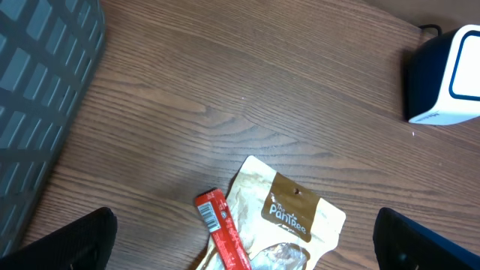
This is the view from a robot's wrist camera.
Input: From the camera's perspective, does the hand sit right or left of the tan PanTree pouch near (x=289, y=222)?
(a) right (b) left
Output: b
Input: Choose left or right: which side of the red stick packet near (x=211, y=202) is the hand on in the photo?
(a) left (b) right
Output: b
